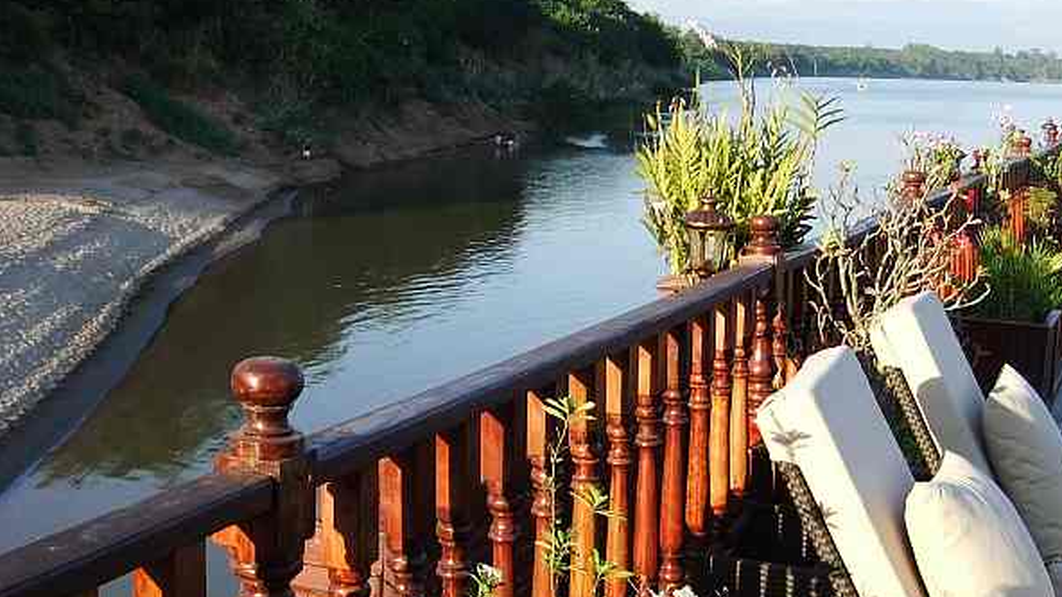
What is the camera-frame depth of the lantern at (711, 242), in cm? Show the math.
Edges: (703, 197), (713, 274)
True span across the line of sight: about 25.3 cm
Apparent span = sqrt((713 - 703)^2 + (274 - 197)^2) = 78 px
Focal length: about 1430 px
Depth = focal length * true span / apparent span = 1430 * 25.3 / 78 = 463.8 cm
